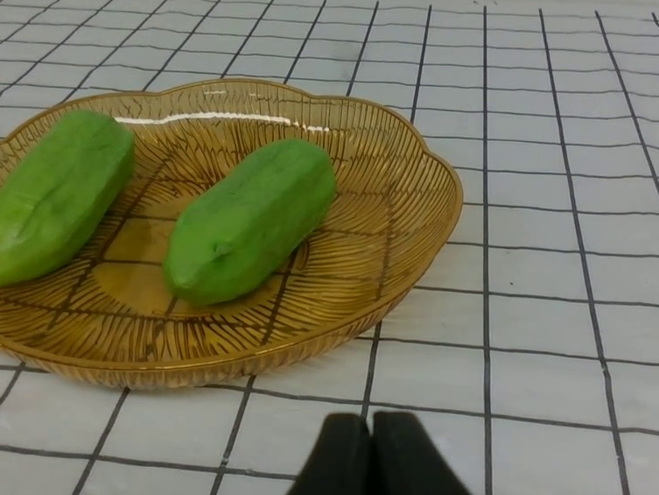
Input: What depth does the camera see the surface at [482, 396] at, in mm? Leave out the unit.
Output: 318
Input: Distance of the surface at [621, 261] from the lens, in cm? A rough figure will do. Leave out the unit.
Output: 40
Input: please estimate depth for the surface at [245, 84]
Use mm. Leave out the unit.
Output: 477
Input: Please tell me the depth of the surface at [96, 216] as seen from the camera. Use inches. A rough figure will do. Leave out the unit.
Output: 15
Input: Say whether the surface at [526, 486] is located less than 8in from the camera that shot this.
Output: No
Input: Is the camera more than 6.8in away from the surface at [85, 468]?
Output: Yes
